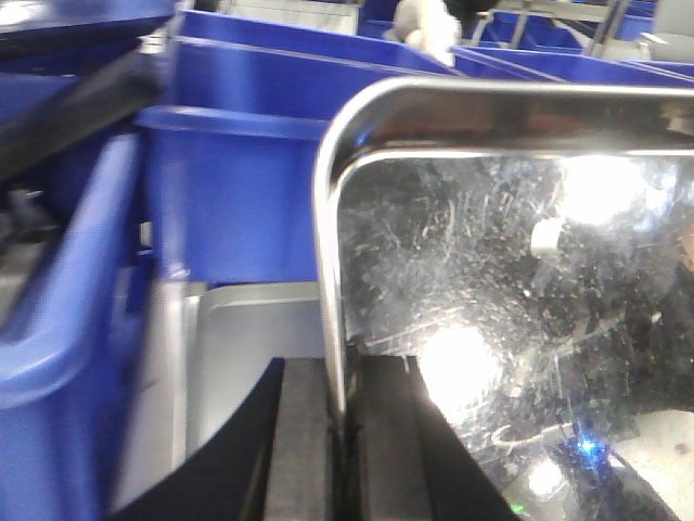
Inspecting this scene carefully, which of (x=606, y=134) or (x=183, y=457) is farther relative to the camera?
(x=183, y=457)

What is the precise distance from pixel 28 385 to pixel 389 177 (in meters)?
0.151

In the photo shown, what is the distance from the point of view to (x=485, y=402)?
0.160m

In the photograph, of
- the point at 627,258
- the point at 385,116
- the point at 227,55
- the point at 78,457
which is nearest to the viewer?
the point at 385,116

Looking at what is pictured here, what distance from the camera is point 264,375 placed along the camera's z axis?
0.099 meters

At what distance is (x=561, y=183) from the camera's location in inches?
7.28

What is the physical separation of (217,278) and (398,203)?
352 millimetres

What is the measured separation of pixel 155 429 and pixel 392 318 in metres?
0.254

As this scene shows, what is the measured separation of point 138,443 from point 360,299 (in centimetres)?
24.8

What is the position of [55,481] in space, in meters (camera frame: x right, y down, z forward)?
(-0.127, 0.111, 0.246)

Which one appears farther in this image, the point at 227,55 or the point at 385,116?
the point at 227,55

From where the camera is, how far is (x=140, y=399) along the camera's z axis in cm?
37.3

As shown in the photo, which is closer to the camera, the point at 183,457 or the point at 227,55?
the point at 183,457

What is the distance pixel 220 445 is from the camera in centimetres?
7.6

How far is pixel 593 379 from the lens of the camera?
17.6 cm

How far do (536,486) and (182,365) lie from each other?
1.071 feet

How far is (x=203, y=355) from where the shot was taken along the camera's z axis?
47.6cm

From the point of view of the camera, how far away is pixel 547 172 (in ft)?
0.602

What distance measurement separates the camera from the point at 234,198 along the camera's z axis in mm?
464

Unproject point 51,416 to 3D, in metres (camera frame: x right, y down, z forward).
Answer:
(-0.116, 0.073, 0.221)

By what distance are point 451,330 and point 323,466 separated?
0.086 meters

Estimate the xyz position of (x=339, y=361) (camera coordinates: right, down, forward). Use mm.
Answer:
(1, 25, 108)

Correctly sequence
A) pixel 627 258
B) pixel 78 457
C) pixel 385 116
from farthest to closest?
1. pixel 78 457
2. pixel 627 258
3. pixel 385 116
